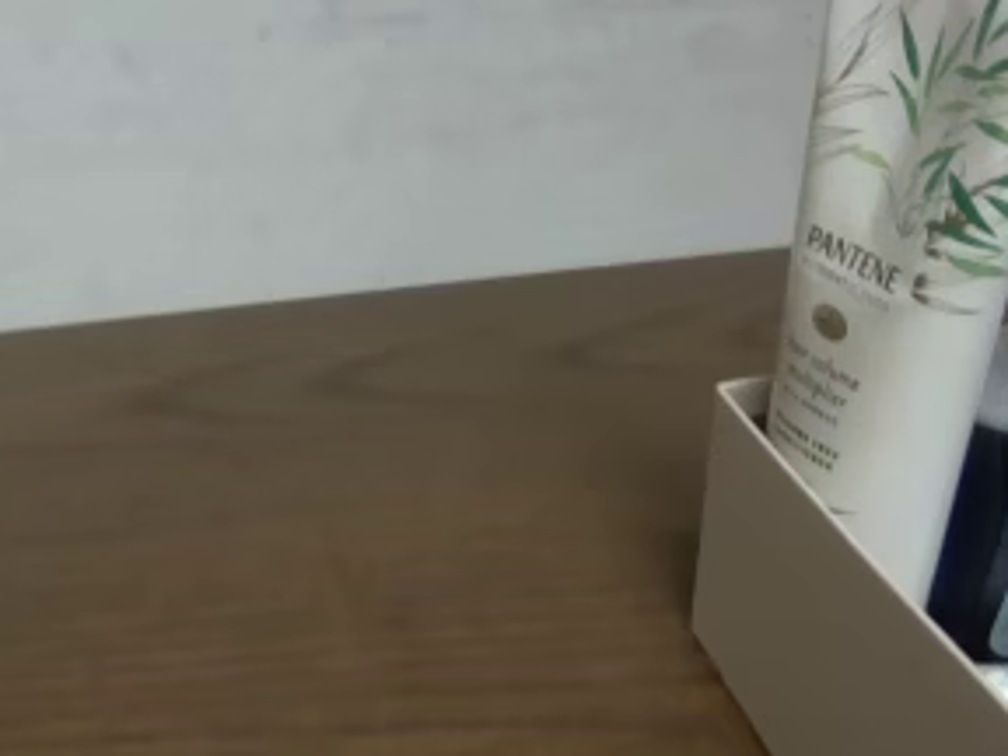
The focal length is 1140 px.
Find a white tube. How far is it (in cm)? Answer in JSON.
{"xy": [957, 12], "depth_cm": 23.4}
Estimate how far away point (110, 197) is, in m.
0.577
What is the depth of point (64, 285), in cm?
59.7
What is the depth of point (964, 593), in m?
0.324
